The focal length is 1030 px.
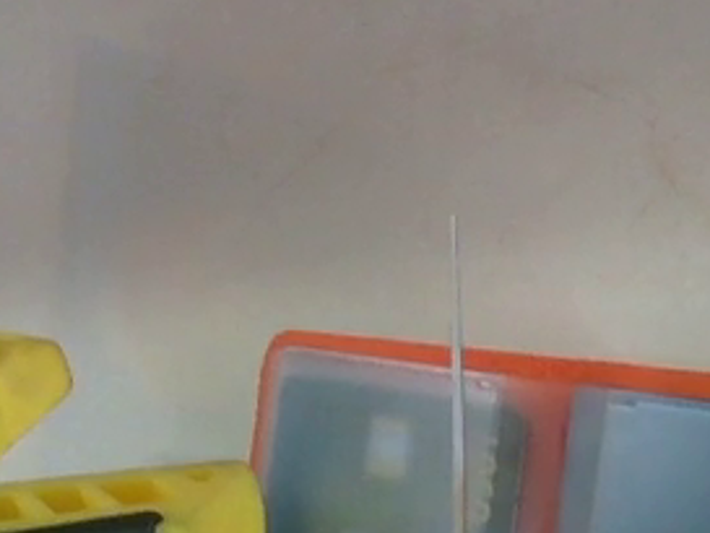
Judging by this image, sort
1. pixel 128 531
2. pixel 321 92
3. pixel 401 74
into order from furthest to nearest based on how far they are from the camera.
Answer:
1. pixel 321 92
2. pixel 401 74
3. pixel 128 531

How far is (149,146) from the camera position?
13.92 inches

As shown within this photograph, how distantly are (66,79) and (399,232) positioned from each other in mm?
244

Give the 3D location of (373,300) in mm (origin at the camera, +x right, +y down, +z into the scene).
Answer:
(5, 8, 238)

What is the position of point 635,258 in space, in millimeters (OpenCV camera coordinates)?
(49, -1, 176)

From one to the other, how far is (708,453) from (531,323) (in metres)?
0.05

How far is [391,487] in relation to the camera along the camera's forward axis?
0.19m

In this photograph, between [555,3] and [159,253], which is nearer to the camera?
[555,3]

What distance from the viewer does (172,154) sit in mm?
339

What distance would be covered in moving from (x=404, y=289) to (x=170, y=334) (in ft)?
0.38

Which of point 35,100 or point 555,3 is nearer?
point 555,3

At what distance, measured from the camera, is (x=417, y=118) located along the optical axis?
0.769 ft

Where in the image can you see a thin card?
(456, 404)

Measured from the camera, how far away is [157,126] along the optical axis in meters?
0.35

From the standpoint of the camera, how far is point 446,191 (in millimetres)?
222

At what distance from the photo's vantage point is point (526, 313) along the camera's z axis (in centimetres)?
19.6

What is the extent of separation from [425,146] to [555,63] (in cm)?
4.0

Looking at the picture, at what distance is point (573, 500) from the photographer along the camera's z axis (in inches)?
6.60
